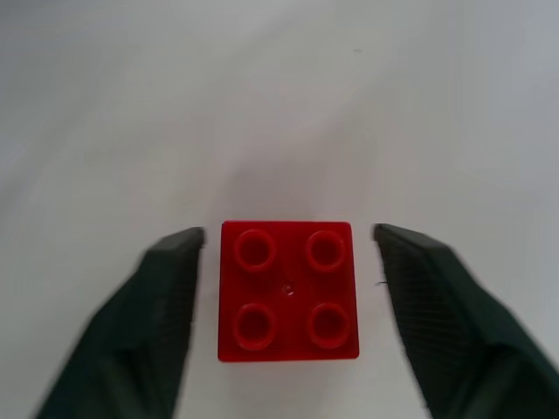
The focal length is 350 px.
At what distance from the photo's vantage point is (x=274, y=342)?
0.289 feet

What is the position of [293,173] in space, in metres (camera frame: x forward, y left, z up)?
(0.132, -0.007, 0.013)

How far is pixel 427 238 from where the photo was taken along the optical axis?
9.0cm

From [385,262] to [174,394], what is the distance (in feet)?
0.21

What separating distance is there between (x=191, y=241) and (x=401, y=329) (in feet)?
0.20

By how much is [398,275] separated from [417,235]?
1.3 cm

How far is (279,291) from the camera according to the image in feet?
0.30

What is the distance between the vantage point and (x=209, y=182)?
0.13 metres

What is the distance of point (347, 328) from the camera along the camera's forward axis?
87 mm

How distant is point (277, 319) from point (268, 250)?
0.71 inches

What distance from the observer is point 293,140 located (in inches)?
5.36

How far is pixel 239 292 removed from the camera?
0.296ft

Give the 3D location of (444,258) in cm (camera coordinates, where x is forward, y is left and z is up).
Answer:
(7.4, -3.7, -1.1)

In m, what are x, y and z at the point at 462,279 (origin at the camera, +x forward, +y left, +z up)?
(0.068, -0.038, -0.015)

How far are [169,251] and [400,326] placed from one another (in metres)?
0.06

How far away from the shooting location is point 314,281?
9.1cm

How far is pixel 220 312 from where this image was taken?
90 mm

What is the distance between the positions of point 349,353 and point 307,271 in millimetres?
24
